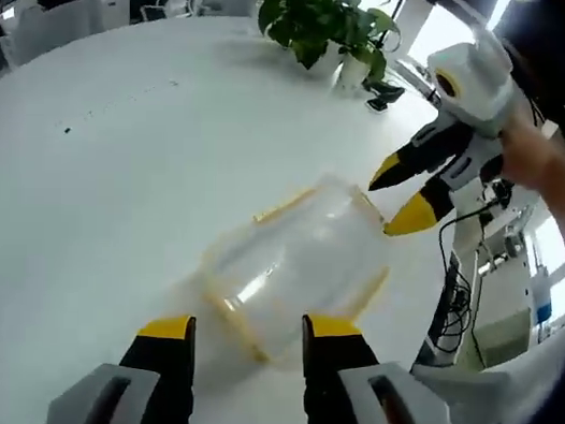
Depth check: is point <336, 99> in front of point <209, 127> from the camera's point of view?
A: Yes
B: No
B
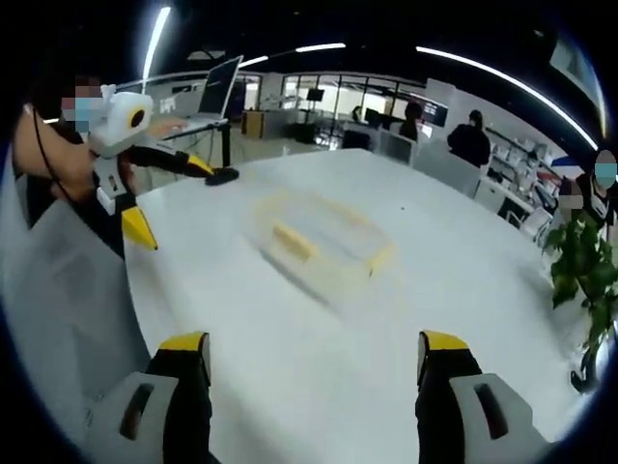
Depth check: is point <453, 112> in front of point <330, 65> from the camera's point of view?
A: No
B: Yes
B
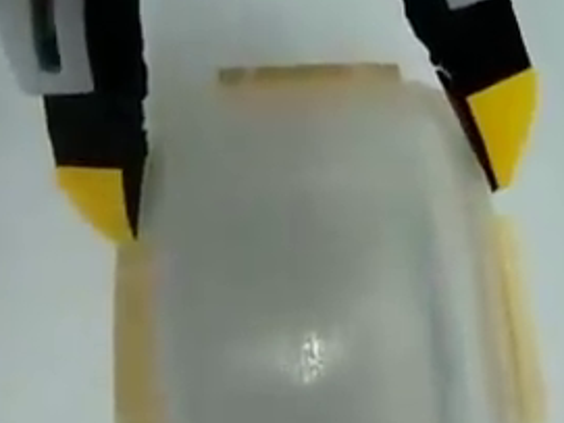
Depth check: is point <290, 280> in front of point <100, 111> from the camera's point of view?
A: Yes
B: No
B
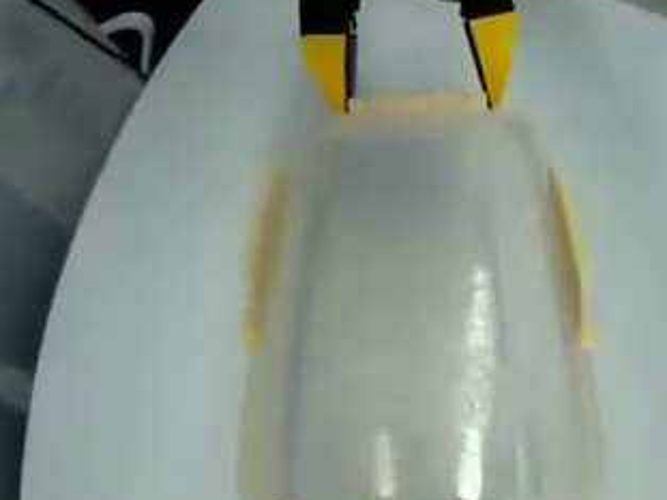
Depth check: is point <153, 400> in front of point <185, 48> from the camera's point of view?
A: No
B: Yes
B
